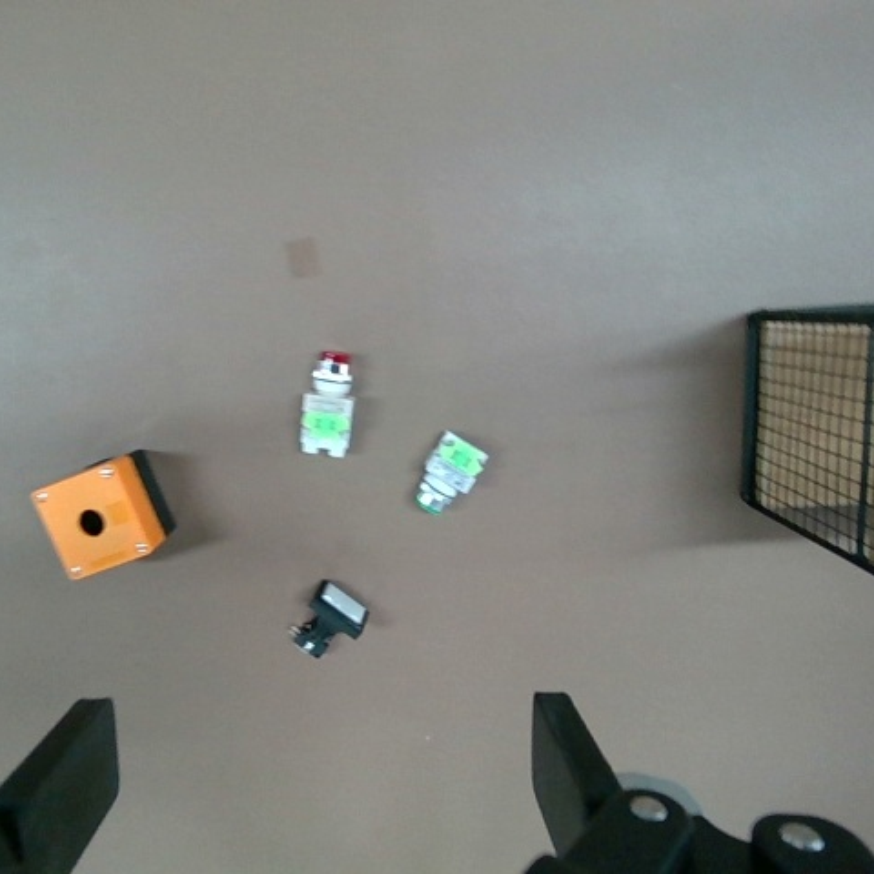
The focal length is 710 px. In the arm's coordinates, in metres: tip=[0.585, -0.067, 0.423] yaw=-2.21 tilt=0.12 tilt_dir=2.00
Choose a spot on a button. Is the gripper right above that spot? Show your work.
Button: pixel (330, 405)
Spot straight below the gripper: (390, 421)
Offset right in the image ≈ -0.046 m
Offset up in the image ≈ 0.017 m
Image right, in the arm's axes = (cos(yaw), sin(yaw)) = (cos(-2.21), sin(-2.21)) = (-0.597, -0.803)
Image up, in the arm's axes = (-sin(yaw), cos(yaw)) = (0.803, -0.597)
Move = offset right × image right + offset up × image up = -0.046 × (-0.597, -0.803) + 0.017 × (0.803, -0.597) = (0.041, 0.027) m
Goal = tip + move = (0.585, -0.067) + (0.041, 0.027) = (0.626, -0.040) m
Distance to move = √(0.041² + 0.027²) = 0.049 m
Lined up (within 0.02 m)? 0.049 ≥ 0.02, so no
